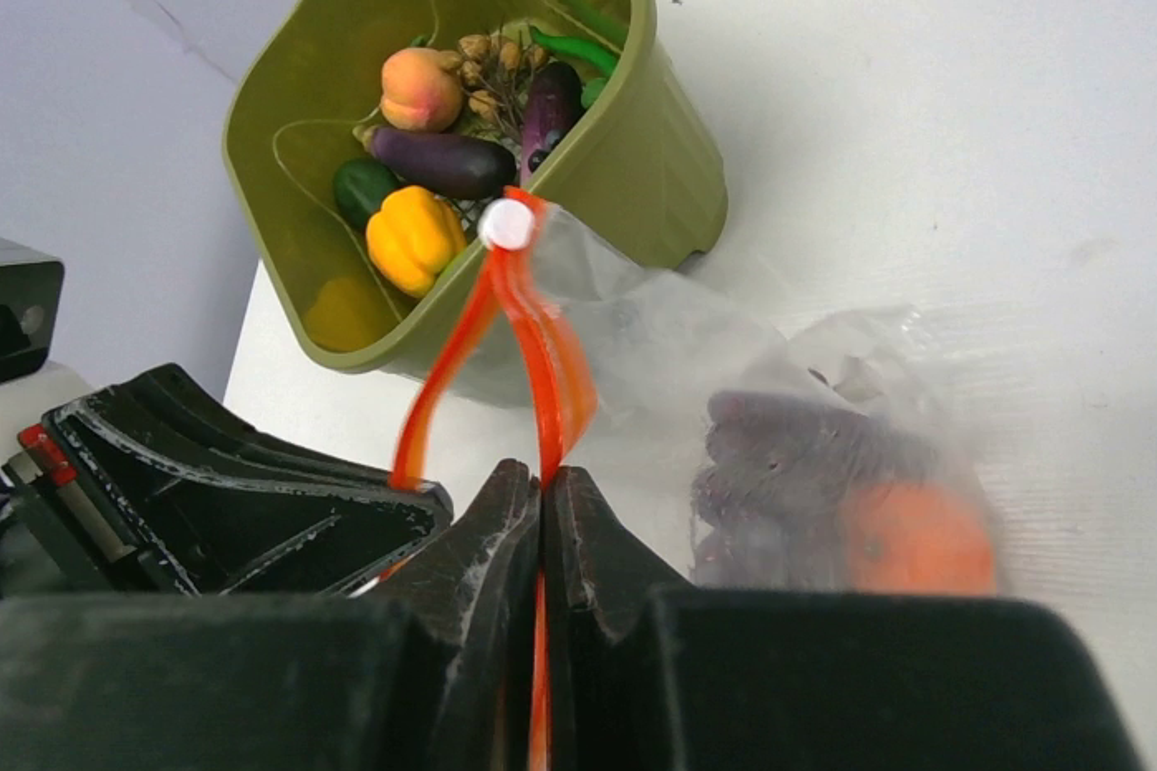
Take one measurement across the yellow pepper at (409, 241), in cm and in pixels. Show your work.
Real span ≈ 7.0 cm
Endpoints: (383, 273), (441, 203)
Apparent span = √((441 - 383)² + (273 - 203)²) = 91 px
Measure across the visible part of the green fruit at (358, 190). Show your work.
Real span ≈ 5.5 cm
Endpoints: (340, 212), (381, 164)
Apparent span = √((381 - 340)² + (212 - 164)²) = 63 px
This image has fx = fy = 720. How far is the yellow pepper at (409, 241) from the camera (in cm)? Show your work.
Depth = focal length × real span / apparent span = 720 × 7.0 / 91 = 55.4 cm
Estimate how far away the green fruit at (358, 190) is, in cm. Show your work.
Depth = focal length × real span / apparent span = 720 × 5.5 / 63 = 62.9 cm
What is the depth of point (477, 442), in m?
0.549
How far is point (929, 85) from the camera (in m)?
0.427
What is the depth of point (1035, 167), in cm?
37.8
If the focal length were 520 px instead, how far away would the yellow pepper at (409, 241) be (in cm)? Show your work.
Depth = focal length × real span / apparent span = 520 × 7.0 / 91 = 40.0 cm
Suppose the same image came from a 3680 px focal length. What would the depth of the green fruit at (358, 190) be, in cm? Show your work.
Depth = focal length × real span / apparent span = 3680 × 5.5 / 63 = 321.3 cm
